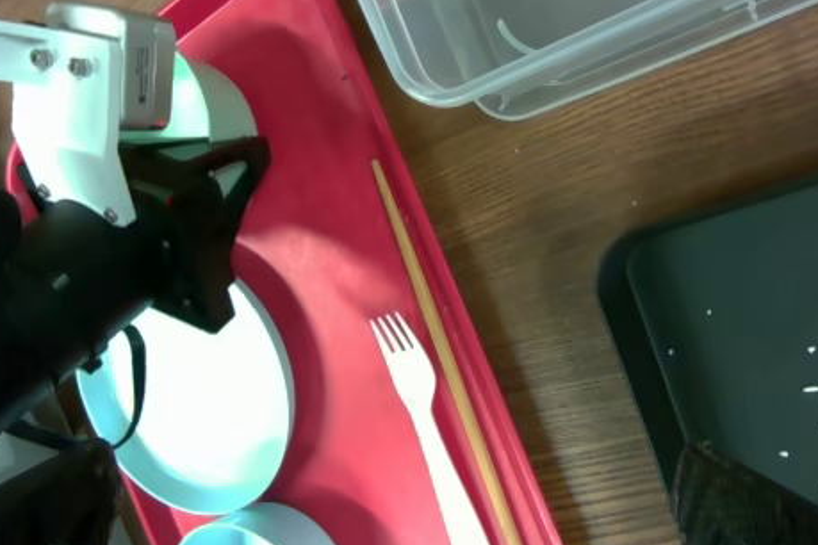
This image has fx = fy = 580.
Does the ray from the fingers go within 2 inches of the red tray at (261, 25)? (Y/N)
N
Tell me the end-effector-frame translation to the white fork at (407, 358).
0.2 inches right, then 4.3 inches down, then 7.5 inches forward
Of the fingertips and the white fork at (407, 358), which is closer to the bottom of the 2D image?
the fingertips
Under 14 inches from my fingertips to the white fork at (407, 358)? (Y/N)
Y
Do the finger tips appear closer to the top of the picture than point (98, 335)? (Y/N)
N
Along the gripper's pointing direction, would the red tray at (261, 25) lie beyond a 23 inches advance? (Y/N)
N
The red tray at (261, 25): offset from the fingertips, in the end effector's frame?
3.1 inches left, then 2.1 inches up, then 11.0 inches forward
